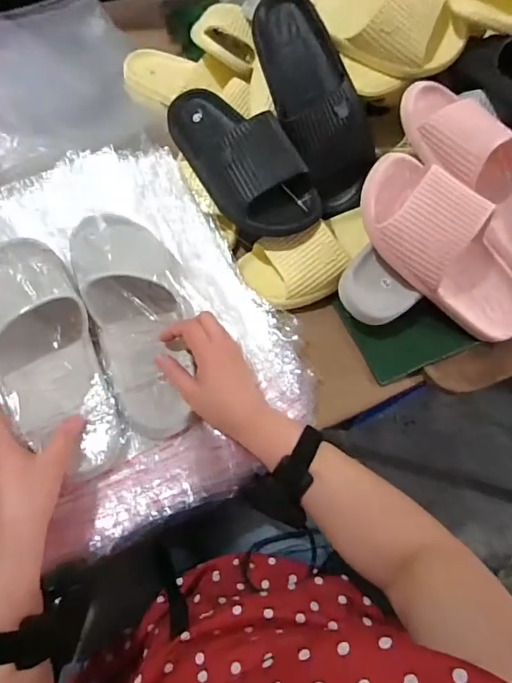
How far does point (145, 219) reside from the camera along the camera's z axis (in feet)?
1.855

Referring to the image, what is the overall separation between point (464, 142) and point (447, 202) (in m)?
0.087

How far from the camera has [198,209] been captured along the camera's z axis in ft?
1.983

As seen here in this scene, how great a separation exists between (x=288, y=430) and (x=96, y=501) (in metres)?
0.200

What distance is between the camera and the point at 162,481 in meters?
0.458

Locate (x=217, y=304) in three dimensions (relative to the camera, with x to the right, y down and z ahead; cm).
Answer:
(-4.6, -4.4, 54.6)

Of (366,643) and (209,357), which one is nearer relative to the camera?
(366,643)

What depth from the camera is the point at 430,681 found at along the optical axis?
267 mm

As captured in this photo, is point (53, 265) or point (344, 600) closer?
point (344, 600)

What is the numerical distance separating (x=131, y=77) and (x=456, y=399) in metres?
1.108

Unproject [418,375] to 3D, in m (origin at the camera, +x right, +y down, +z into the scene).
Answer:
(0.197, 0.041, 0.557)

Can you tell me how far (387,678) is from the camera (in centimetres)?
27.9

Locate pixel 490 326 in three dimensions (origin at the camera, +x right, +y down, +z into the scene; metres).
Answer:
(0.285, -0.019, 0.557)

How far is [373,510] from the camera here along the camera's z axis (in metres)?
0.430

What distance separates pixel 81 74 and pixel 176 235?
448 mm

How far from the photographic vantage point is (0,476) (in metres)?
0.380

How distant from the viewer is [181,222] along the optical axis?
0.569m

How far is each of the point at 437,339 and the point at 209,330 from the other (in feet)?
0.968

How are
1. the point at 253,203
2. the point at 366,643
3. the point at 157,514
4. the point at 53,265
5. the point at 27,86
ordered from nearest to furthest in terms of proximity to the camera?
1. the point at 366,643
2. the point at 157,514
3. the point at 53,265
4. the point at 253,203
5. the point at 27,86

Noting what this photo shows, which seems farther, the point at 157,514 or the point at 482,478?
the point at 482,478

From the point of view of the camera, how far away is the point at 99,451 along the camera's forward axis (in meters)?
0.449

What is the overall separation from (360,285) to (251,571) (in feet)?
1.143

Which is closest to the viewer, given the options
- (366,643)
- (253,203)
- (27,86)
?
(366,643)
